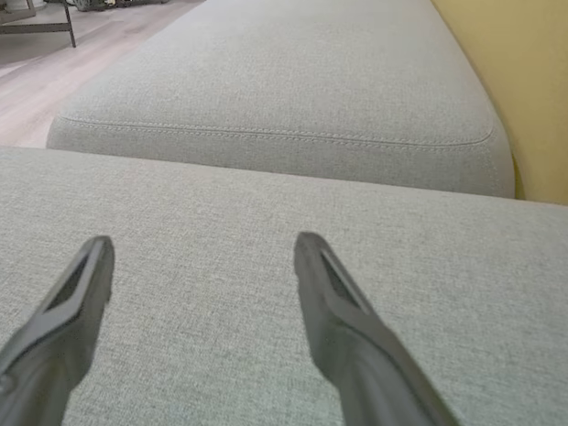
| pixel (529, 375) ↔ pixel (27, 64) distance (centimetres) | 218.4 |
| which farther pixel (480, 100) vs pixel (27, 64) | pixel (27, 64) |
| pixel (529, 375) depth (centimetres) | 19.0 |
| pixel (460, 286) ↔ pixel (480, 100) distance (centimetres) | 40.0 |
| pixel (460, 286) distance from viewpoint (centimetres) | 23.3 |
